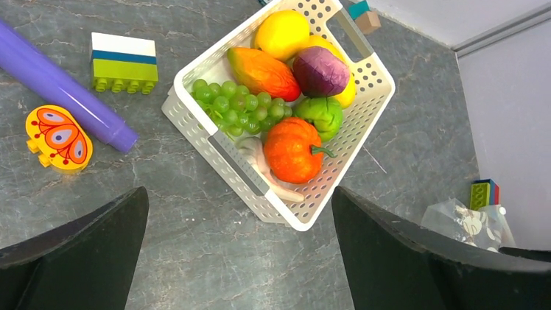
(1) In a swap of the yellow-orange toy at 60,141 and the yellow fruit at 283,32, is the yellow-orange toy's trip across the image toward the left or right?
Solution: Right
(2) Towing the yellow-orange toy and the yellow fruit at 283,32 away from the lens together, is the yellow-orange toy the trailing one?
Solution: Yes
(3) Would a gripper nudging the yellow-orange toy straight to the image's closest side edge push it right or left?
Solution: Left
(4) If you crop this photo from the top edge downward, is the yellow-orange toy the last of the two to be cut away, compared with the yellow fruit at 283,32?
Solution: Yes
(5) If a grayscale depth render shows close things white and distant things black, which would be blacker, the yellow-orange toy or the yellow fruit at 283,32?
Solution: The yellow fruit
